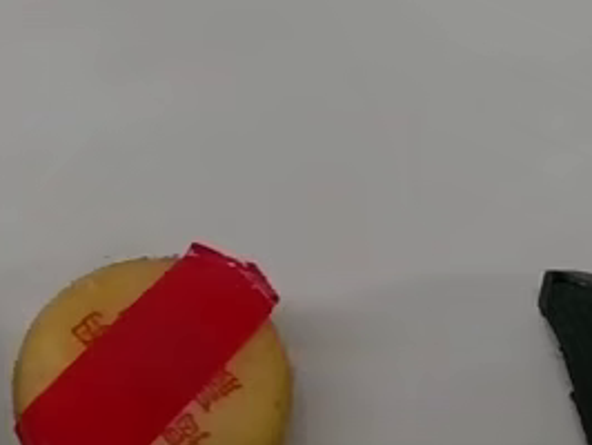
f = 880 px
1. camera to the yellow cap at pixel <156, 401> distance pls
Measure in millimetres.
About 82mm.
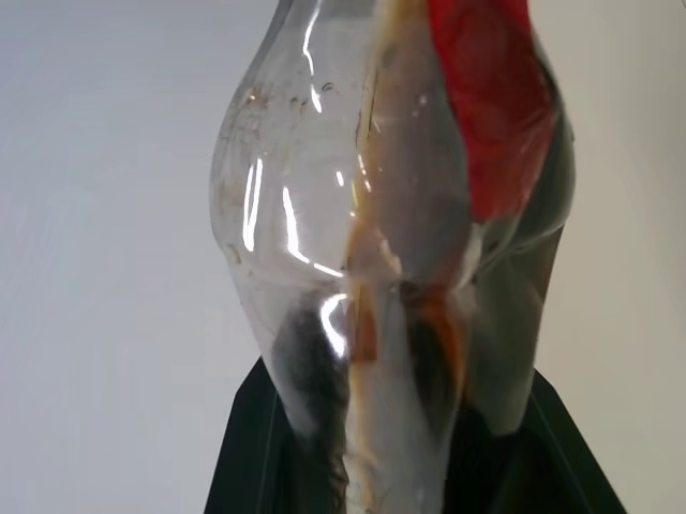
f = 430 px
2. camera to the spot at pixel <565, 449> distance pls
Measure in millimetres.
About 64mm.
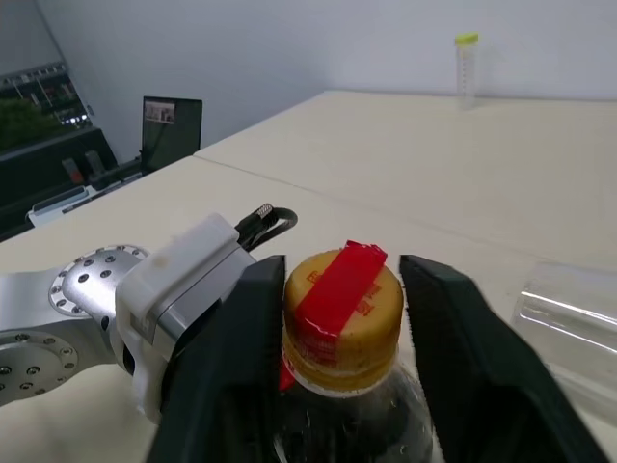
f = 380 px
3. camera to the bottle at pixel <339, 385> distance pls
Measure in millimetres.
About 86mm.
